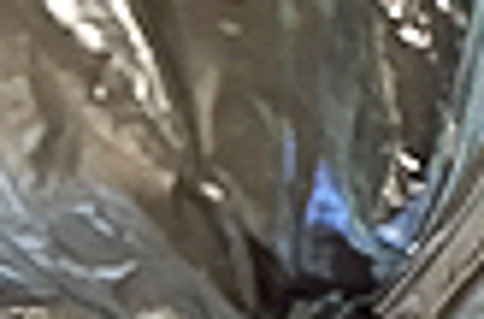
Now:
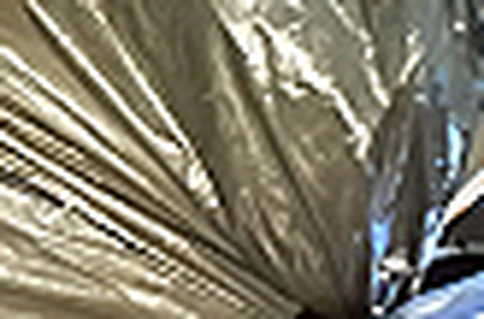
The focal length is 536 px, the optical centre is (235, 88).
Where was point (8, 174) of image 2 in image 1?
out of view
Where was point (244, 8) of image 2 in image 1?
out of view
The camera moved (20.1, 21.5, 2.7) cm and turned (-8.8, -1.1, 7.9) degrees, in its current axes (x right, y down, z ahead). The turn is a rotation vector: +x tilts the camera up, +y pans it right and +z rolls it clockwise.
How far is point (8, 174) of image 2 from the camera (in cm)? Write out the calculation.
Same point in image 1: out of view, so can't triangulate
Depth by eye ≈ 13.0 cm
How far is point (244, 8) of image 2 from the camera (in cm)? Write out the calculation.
Same point in image 1: out of view, so can't triangulate
Depth by eye ≈ 12.5 cm
